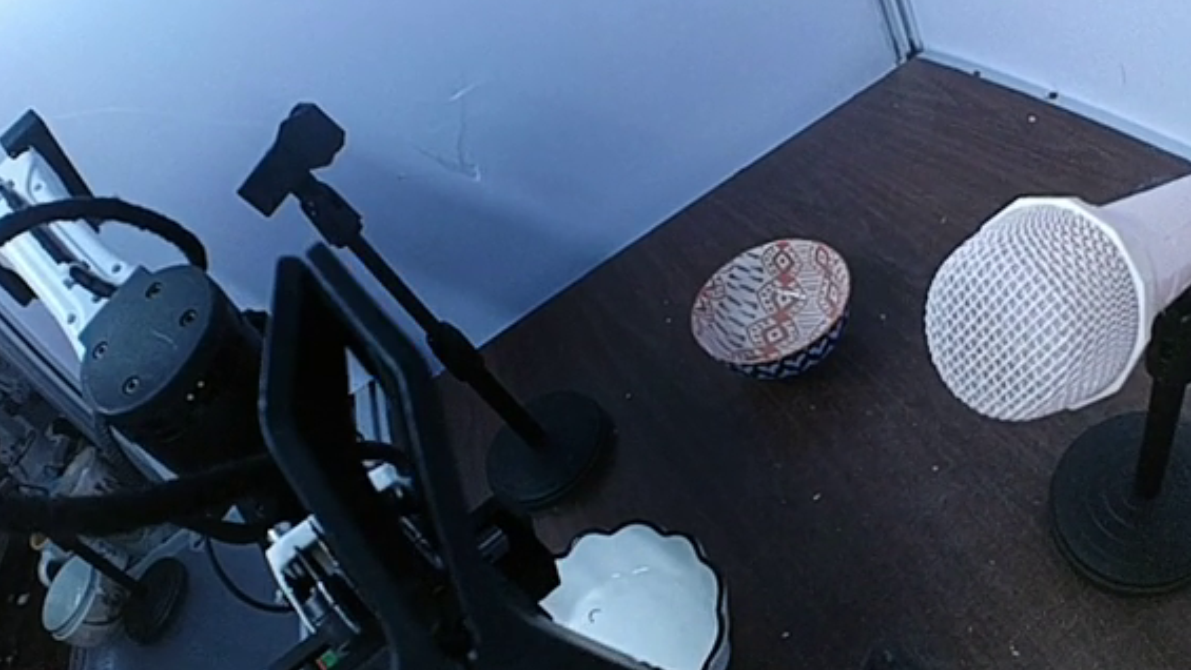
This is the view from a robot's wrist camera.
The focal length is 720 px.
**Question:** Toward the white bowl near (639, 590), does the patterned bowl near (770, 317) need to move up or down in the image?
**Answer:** Down.

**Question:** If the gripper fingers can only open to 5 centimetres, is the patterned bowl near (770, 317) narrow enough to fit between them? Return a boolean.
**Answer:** False

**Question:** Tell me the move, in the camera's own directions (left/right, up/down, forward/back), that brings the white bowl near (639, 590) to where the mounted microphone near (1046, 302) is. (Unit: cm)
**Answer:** Right: 8 centimetres, then up: 18 centimetres, then back: 29 centimetres.

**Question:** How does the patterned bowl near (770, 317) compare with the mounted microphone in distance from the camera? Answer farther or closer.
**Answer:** Farther.

